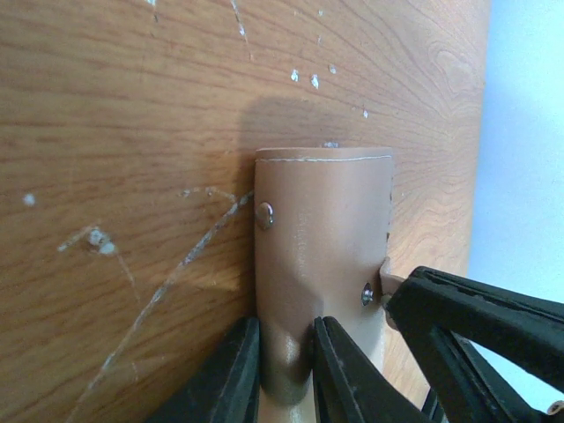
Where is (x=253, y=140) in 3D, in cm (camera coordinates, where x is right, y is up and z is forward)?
(-0.7, 1.9, 9.2)

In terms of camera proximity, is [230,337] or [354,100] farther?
[354,100]

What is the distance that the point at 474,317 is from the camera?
9.5cm

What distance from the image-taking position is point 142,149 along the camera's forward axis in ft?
0.22

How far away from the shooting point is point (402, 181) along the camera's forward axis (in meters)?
0.20

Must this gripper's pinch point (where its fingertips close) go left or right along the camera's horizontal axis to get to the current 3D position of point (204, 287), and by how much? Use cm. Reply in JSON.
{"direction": "left", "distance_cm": 1.9}

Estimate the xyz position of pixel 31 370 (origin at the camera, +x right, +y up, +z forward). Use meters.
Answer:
(-0.039, -0.025, 0.054)

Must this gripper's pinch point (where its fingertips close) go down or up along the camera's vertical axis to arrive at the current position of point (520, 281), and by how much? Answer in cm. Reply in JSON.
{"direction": "down", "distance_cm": 7.2}

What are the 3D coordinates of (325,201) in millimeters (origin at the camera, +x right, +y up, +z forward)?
(12, 3, 88)

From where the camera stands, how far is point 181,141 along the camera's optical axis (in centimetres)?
7.4

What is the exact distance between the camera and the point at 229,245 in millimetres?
89

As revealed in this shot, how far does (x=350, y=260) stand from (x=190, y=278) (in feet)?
0.16

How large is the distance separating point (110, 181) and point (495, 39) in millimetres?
582

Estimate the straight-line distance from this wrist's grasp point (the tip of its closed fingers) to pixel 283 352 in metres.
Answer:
0.008

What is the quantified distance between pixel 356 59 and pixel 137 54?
100mm

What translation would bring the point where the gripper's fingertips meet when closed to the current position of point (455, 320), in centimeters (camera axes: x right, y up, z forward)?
(5.0, 0.3, 0.4)

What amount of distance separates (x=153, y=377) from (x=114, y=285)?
0.078 ft

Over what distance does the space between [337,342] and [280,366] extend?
0.066ft

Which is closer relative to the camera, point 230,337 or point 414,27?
point 230,337

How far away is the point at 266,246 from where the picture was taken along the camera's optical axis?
8.5cm

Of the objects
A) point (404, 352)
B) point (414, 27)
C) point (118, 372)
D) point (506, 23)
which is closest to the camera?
point (118, 372)

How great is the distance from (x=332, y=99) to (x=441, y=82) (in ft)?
0.59

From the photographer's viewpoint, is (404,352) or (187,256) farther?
(404,352)

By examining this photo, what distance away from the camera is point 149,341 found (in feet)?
0.23

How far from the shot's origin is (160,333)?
0.242ft

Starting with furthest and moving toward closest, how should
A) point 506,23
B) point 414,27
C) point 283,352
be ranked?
point 506,23, point 414,27, point 283,352

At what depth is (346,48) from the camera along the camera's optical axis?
131 mm
